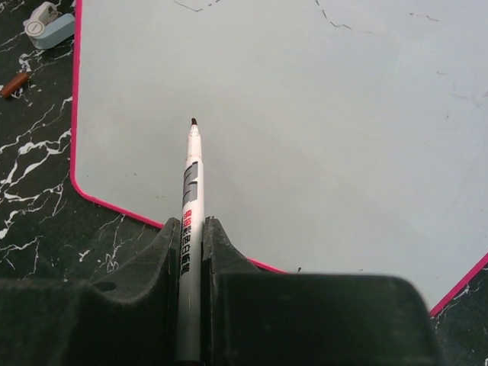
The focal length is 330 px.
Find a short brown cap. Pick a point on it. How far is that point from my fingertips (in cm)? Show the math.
Where the fingertips would meet: pixel (193, 225), depth ≈ 14.9 cm
Short brown cap: pixel (14, 84), depth ≈ 43.8 cm
Ahead = object depth - fingertip depth = 43.8 - 14.9 = 28.9 cm
Right of the fingertips ≈ -25.6 cm
Down from the fingertips ≈ -15.4 cm
Total distance = √(ahead² + right² + down²) = √(28.9² + (-25.6)² + (-15.4)²) = 41.6 cm
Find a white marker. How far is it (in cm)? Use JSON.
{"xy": [192, 191], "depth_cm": 15.4}
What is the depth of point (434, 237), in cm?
29.7
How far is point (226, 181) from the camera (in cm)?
32.5
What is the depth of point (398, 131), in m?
0.263
